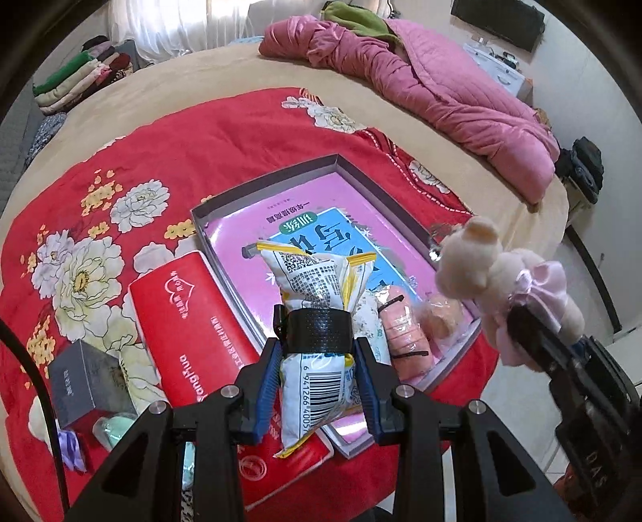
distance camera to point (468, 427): 0.056 metres
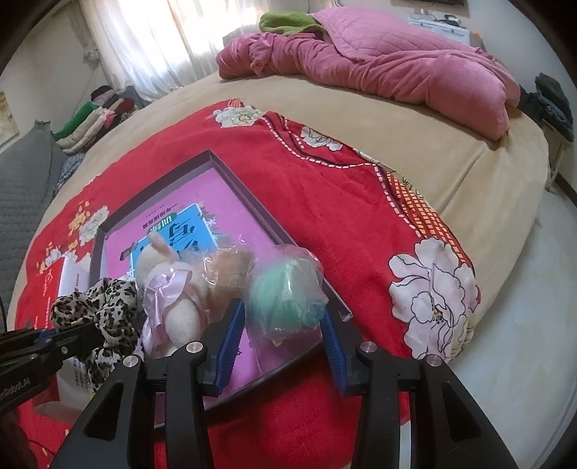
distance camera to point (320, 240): 0.181 metres
